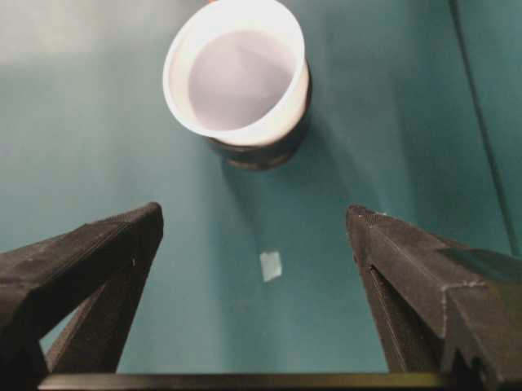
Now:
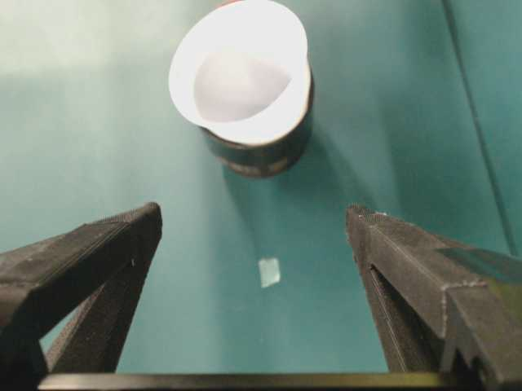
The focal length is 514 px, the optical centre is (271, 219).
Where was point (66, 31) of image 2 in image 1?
[52, 18]
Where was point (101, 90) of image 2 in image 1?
[93, 82]
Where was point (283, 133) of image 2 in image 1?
[282, 133]
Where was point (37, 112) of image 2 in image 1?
[29, 106]
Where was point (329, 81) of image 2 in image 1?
[327, 67]
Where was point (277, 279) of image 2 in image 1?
[279, 273]
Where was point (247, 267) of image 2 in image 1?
[249, 262]
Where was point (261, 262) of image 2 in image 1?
[262, 256]
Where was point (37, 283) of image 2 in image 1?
on the gripper
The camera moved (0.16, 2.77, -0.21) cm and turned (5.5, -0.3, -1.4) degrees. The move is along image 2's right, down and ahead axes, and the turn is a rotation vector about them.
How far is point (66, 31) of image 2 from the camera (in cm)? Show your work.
In image 1: (52, 18)
Lens distortion: small
Without the rotation = (52, 18) rotated by (-5.5, 0.3, 1.4) degrees = (66, 68)
Shift in y = 68 − 31 = 37 px
Pixels from centre = 68 − 219 = -151 px
Depth = (focal length × move down − pixels from centre × move ahead) ÷ shift = (514 × 2.77 − (-151) × (-0.21)) ÷ 37 = (1423.78 − 31.71) ÷ 37 = 1392.07 ÷ 37 = 37.6 cm
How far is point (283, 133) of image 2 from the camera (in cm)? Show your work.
In image 1: (282, 133)
Lens distortion: small
Without the rotation = (282, 133) rotated by (-5.5, 0.3, 1.4) degrees = (286, 183)
Shift in y = 183 − 133 = 50 px
Pixels from centre = 183 − 219 = -36 px
Depth = (focal length × move down − pixels from centre × move ahead) ÷ shift = (514 × 2.77 − (-36) × (-0.21)) ÷ 50 = (1423.78 − 7.56) ÷ 50 = 1416.22 ÷ 50 = 28.3 cm
